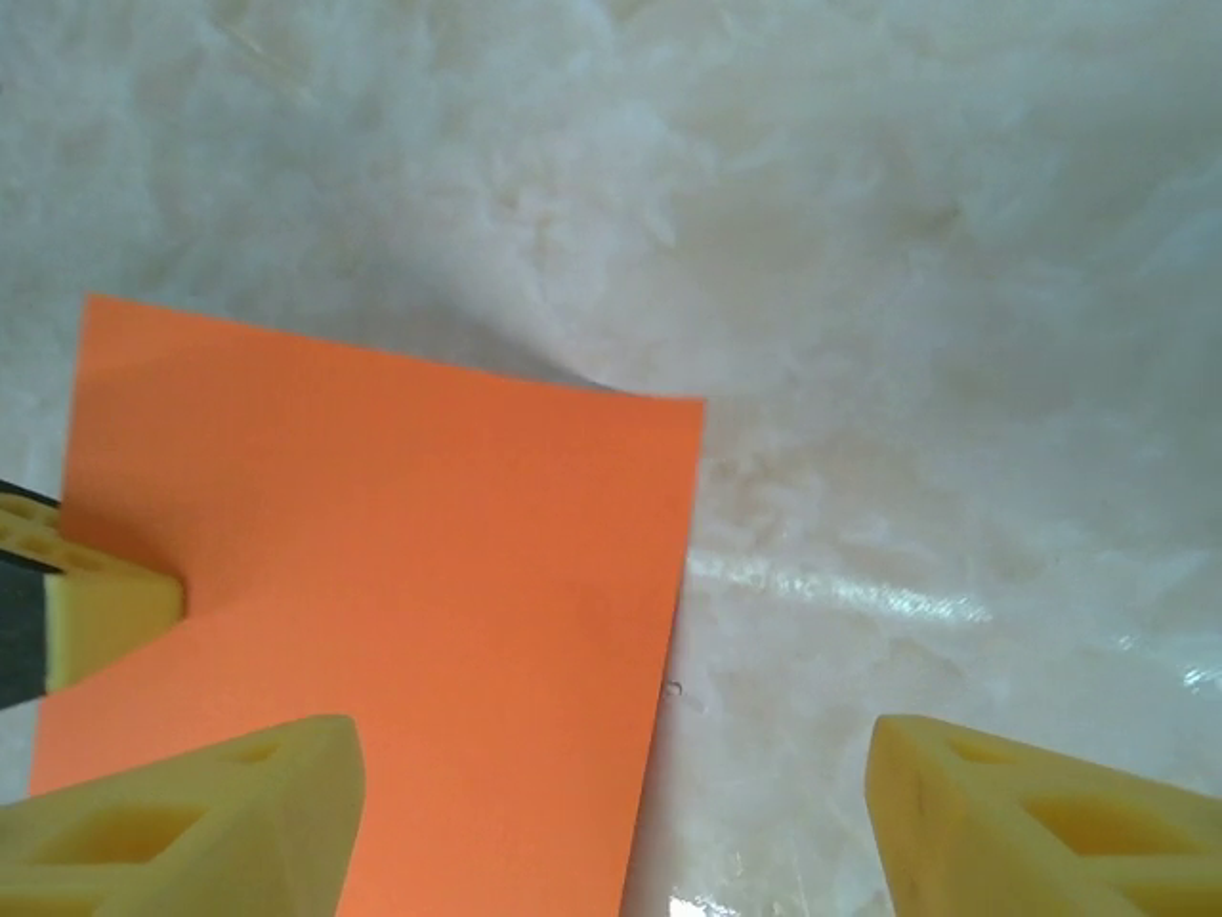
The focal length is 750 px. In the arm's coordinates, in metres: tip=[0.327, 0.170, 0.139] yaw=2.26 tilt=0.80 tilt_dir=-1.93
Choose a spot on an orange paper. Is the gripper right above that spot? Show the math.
Orange paper: pixel (384, 575)
Where the gripper would land: (830, 686)
Error right in the image: about -0.122 m
Error up in the image: about 0.032 m
Image right, in the arm's axes = (cos(yaw), sin(yaw)) = (cos(2.26), sin(2.26)) = (-0.636, 0.772)
Image up, in the arm's axes = (-sin(yaw), cos(yaw)) = (-0.772, -0.636)
Move = error right * image right + error up * image up = -0.122 * (-0.636, 0.772) + 0.032 * (-0.772, -0.636) = (0.053, -0.115) m
Target = tip + move = (0.327, 0.170) + (0.053, -0.115) = (0.380, 0.055) m
Length of the move = sqrt(0.053^2 + (-0.115)^2) = 0.127 m
Lined up (within 0.02 m)? 0.127 >= 0.02, so no
